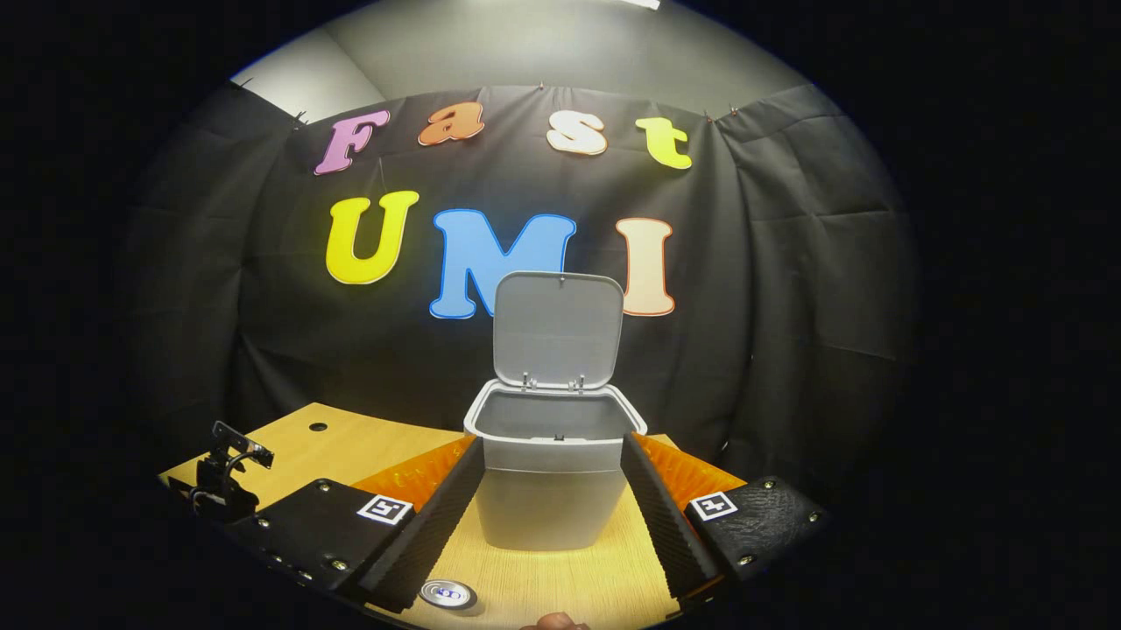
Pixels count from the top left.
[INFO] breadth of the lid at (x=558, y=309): 0.196 m
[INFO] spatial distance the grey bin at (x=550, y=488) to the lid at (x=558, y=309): 0.279 m
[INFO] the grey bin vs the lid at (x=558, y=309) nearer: the grey bin
